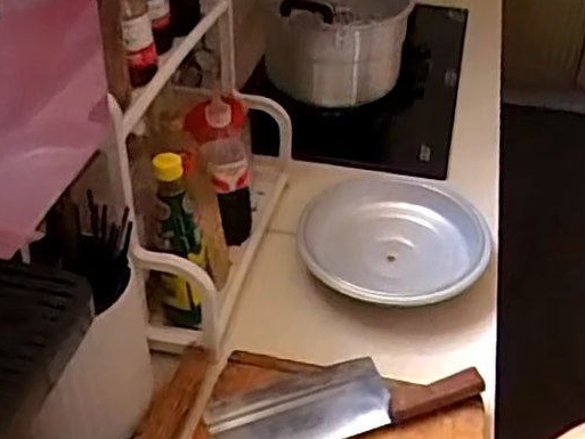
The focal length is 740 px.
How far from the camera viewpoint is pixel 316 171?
1.257 metres

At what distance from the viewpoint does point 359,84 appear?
1241 millimetres

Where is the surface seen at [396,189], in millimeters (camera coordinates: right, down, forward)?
(160, -45, 1134)

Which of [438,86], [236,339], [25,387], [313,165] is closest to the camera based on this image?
[25,387]

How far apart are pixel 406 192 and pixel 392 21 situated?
27.0cm

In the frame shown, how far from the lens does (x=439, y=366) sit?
38.34 inches

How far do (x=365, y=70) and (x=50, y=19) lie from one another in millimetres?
484

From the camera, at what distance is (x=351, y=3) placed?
4.483 feet

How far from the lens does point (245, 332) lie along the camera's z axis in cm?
96.6

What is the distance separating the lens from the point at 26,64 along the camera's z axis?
1.129 metres

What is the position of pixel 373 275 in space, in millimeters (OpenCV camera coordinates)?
(115, 79, 1051)

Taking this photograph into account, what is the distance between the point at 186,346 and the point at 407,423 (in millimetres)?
296

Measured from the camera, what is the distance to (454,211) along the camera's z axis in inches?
43.47

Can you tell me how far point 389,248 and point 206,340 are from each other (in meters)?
0.297

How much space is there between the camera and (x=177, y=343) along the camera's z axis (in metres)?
0.959

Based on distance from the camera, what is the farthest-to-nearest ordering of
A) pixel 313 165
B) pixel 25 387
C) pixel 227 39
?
pixel 313 165
pixel 227 39
pixel 25 387

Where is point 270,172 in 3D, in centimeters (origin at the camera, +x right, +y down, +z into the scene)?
(-3.4, -7.6, 120.0)

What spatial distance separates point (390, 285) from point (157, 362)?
1.076 feet

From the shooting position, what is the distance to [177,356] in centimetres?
95.5

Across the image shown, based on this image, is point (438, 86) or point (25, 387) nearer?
point (25, 387)

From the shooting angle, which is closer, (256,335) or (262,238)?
(256,335)

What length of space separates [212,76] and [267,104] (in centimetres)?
9.1
